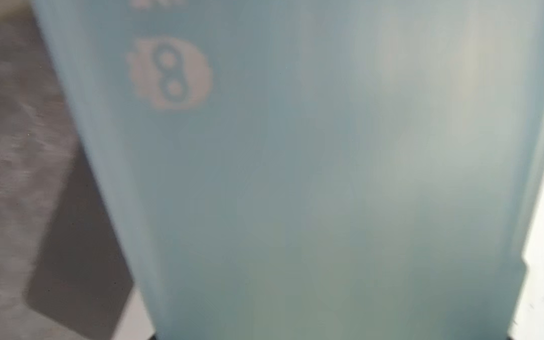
1. How much distance separates the camera from point x=3, y=219? Give it in inches.
11.8
2. need distance point x=462, y=322 to point x=17, y=299
Give it in inches.
13.9
3. Say whether point x=65, y=299 is located less than 8 inches from the camera that shot this. Write 1 for yes and 0 for no.
0
4. Camera-to-point x=32, y=243 range? Give it in inches.
11.8
5. Which of point x=462, y=322 and point x=7, y=251 is at the front, depth-wise?
point x=462, y=322
